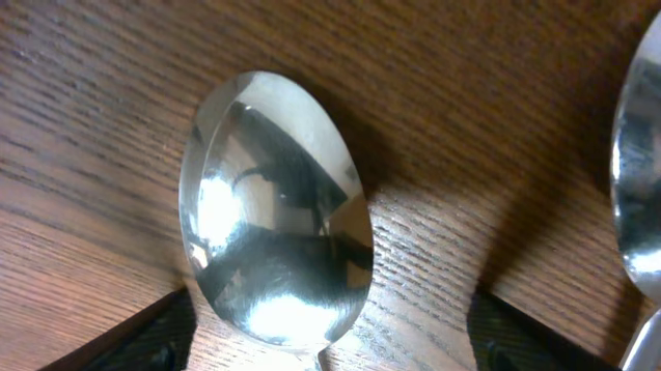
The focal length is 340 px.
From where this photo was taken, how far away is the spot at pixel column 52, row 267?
9.1cm or so.

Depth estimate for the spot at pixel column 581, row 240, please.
It's 8.7cm away.

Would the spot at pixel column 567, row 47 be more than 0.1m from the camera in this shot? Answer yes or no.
no

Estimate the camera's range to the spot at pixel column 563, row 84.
Close to 6.9cm.

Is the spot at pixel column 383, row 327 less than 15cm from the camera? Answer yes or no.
yes

